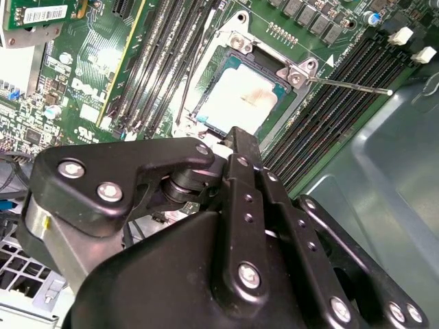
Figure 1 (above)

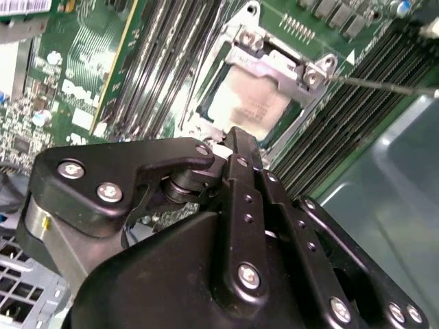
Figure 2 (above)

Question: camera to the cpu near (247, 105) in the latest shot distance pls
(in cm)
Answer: 17.4 centimetres.

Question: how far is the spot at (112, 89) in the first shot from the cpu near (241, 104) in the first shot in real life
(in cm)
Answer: 8.6 centimetres.

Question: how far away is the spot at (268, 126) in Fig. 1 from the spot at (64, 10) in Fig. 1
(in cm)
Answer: 14.7 centimetres.

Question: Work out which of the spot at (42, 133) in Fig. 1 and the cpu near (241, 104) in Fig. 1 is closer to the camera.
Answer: The cpu near (241, 104) in Fig. 1.

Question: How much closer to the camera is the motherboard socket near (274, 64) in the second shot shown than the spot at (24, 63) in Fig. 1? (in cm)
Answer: 3.1 centimetres.

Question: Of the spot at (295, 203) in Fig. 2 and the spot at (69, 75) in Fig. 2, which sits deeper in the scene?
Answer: The spot at (69, 75) in Fig. 2.

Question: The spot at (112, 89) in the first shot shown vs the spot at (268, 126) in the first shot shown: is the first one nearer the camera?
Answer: Yep.

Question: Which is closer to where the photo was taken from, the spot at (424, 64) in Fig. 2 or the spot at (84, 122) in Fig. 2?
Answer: The spot at (424, 64) in Fig. 2.

